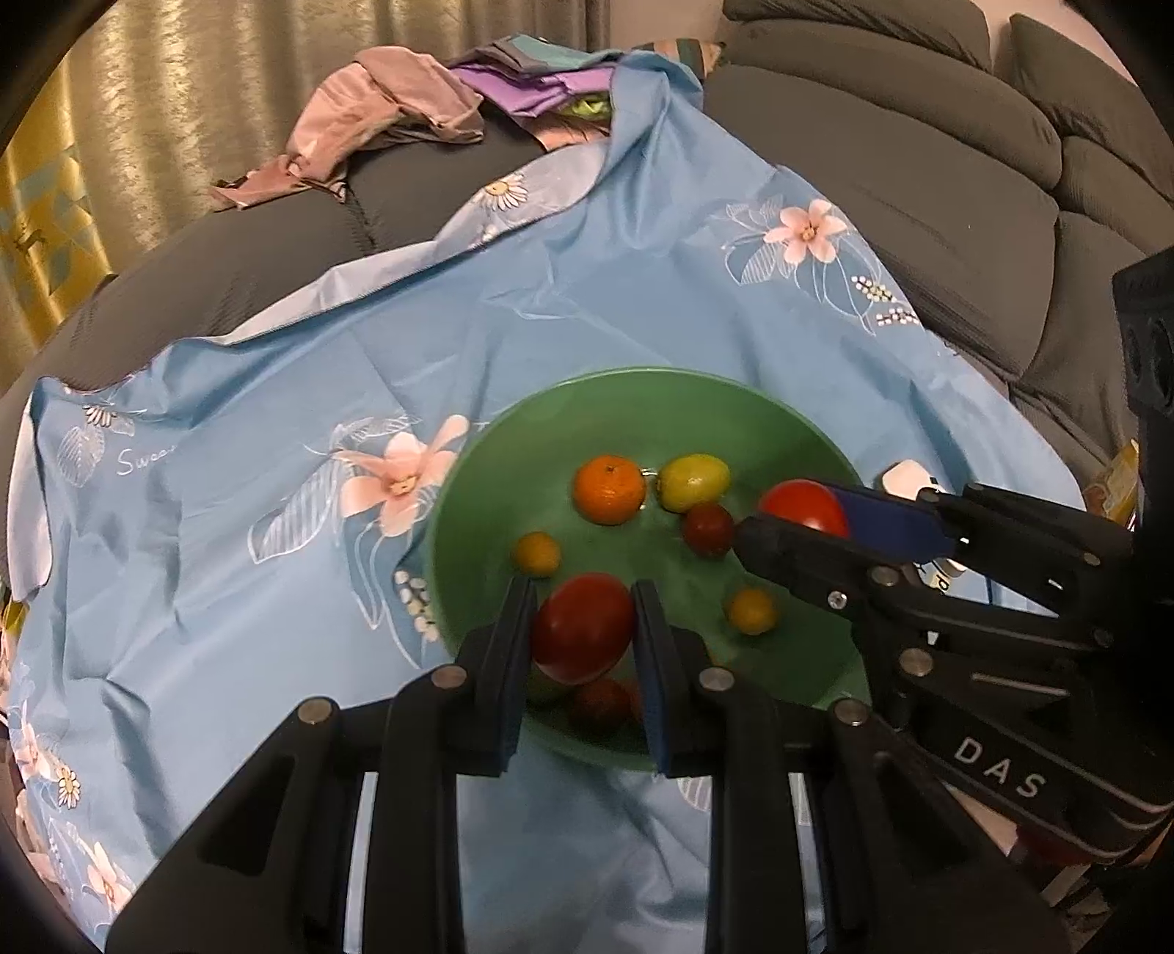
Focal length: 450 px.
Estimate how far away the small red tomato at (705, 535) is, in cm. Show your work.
Physical size ≈ 3.2 cm
Edge pixels: (702, 557), (712, 501)
Size in pixels = √((712 - 702)² + (557 - 501)²) = 57 px
Depth = focal length × physical size / size in pixels = 450 × 3.2 / 57 = 25.3 cm
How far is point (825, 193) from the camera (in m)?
0.474
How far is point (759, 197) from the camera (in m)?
0.511
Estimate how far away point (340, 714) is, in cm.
6.6
